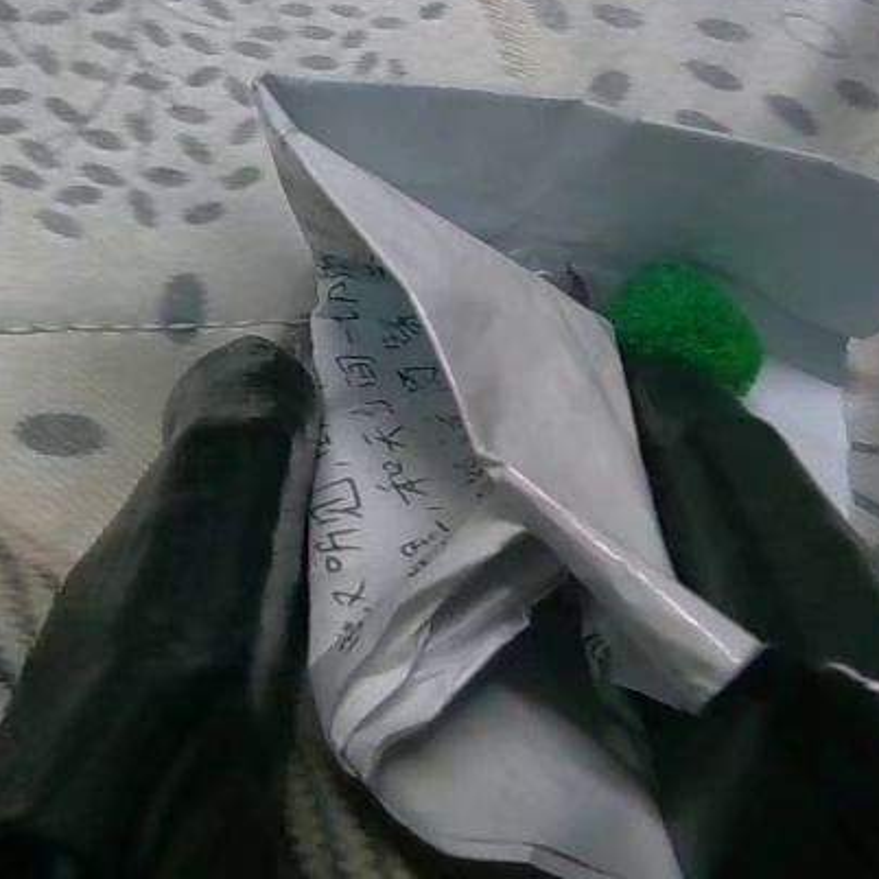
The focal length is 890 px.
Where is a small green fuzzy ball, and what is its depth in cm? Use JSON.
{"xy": [672, 311], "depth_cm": 11.1}
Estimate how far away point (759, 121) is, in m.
0.120
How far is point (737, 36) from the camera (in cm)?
13.0
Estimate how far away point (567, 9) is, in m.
0.128
